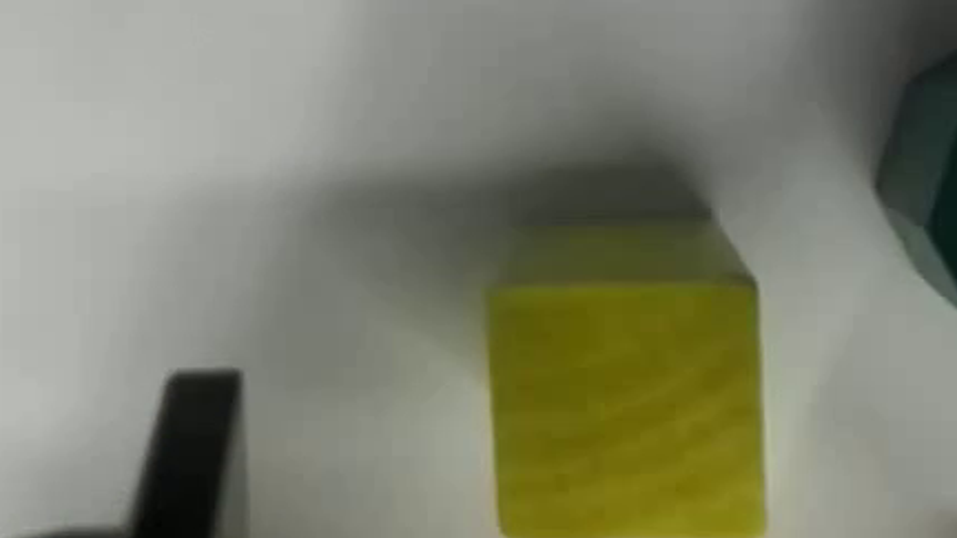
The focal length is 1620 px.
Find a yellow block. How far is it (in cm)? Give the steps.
Position in the image: (628, 302)
Edges: (491, 389), (759, 381)
Apparent span = √((759 - 491)² + (389 - 381)²) = 268 px
Physical span ≈ 3.0 cm
Distance from the camera = focal length · physical span / apparent span = 1620 · 3.0 / 268 = 18.1 cm
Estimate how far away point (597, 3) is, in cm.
22.9
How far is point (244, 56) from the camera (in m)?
0.24
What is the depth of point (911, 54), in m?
0.23
